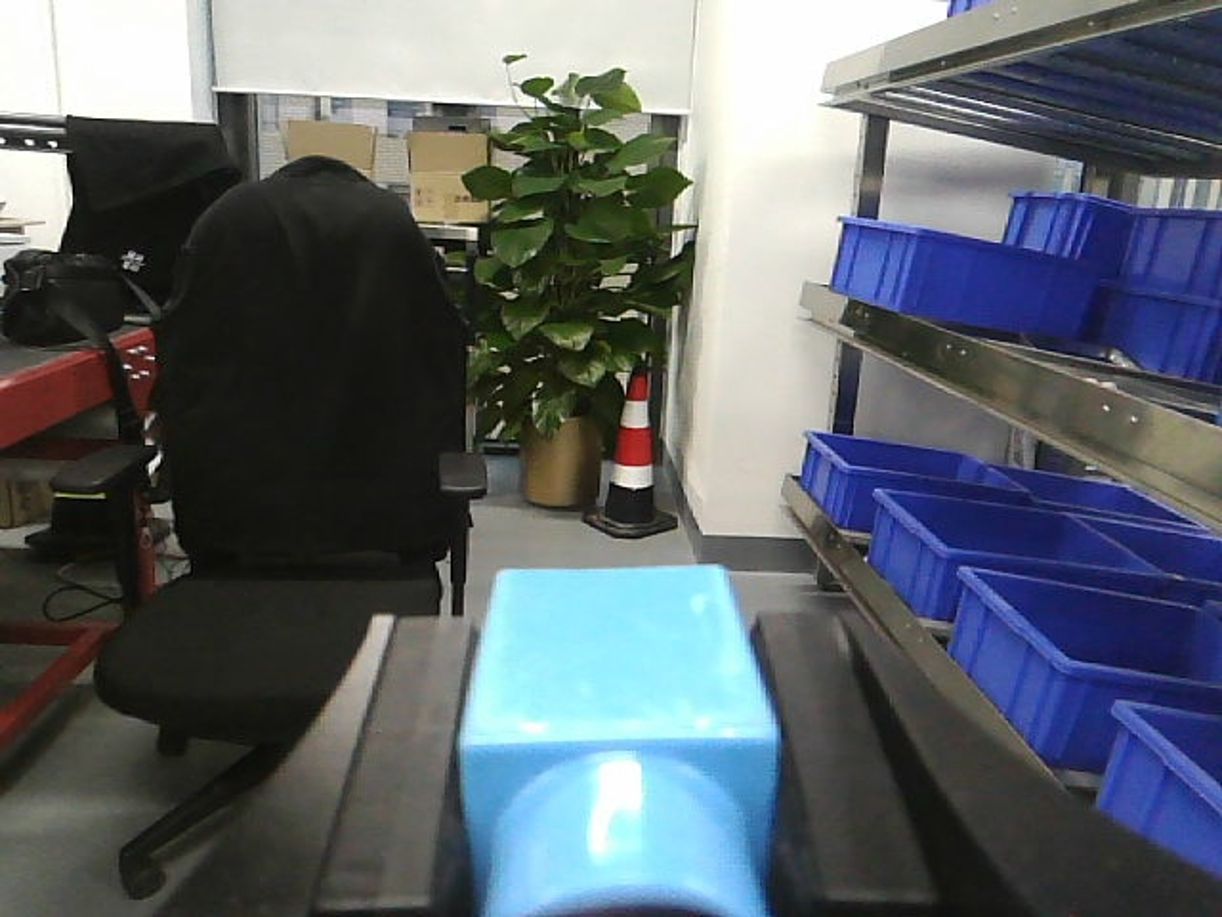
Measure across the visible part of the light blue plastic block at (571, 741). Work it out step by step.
Actual span ≈ 2.8 cm
Endpoints: (459, 741), (778, 741)
Span in the image = 778 - 459 = 319 px
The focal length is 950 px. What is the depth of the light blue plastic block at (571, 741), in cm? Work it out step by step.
Distance = focal length * actual span / span in the image = 950 * 2.8 / 319 = 8.3 cm
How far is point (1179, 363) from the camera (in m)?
1.704
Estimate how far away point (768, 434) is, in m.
2.602
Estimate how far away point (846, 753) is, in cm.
8.6
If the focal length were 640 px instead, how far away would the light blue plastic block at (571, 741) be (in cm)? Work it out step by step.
Distance = focal length * actual span / span in the image = 640 * 2.8 / 319 = 5.6 cm
